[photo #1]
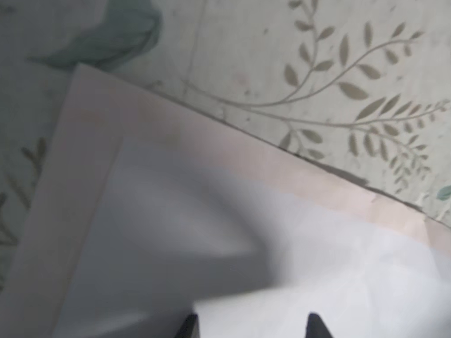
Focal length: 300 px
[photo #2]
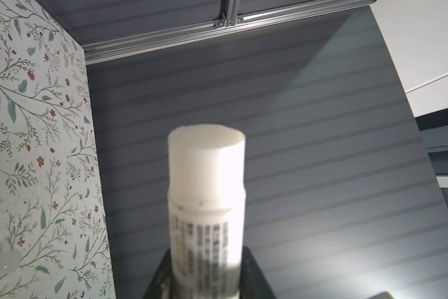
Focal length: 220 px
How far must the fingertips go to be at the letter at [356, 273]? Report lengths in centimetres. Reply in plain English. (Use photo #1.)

Measured at the fingertips, my distance to the letter at [356, 273] is 5.6 centimetres.

